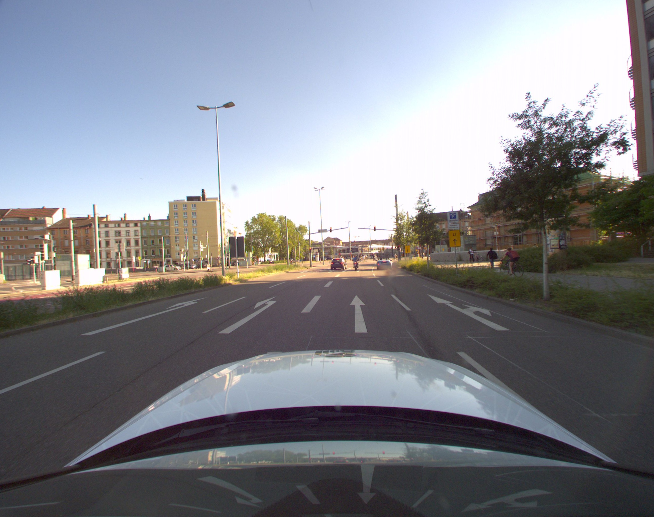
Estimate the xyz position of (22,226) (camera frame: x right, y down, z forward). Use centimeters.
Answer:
(-9790, -968, 7753)

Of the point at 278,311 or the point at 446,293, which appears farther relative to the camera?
the point at 446,293

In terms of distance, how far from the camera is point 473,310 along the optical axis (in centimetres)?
669

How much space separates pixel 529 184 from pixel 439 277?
7.75 metres

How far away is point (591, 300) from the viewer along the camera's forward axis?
5149 millimetres

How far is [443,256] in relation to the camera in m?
38.9

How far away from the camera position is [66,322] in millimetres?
6348

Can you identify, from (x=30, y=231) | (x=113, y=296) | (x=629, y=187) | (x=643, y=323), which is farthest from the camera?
(x=30, y=231)

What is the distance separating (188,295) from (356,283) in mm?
8612

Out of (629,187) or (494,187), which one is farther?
(629,187)

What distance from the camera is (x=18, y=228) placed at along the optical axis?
3048 inches

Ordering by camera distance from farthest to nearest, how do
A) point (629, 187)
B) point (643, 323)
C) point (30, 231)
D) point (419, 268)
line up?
point (30, 231)
point (629, 187)
point (419, 268)
point (643, 323)

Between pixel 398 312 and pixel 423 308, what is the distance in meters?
0.96

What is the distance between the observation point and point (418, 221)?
61.1 ft

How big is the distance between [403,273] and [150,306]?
1789 cm

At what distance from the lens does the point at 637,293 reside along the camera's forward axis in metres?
4.62

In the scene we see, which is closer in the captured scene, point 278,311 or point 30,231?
point 278,311

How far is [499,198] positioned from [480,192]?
2.95 ft

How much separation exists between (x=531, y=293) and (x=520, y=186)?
133 inches

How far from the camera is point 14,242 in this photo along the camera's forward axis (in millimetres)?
77240

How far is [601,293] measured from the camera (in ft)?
16.8

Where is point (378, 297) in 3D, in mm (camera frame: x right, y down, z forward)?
(1795, 1504, 9280)

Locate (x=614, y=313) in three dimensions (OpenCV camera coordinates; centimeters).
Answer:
(559, 109, 483)
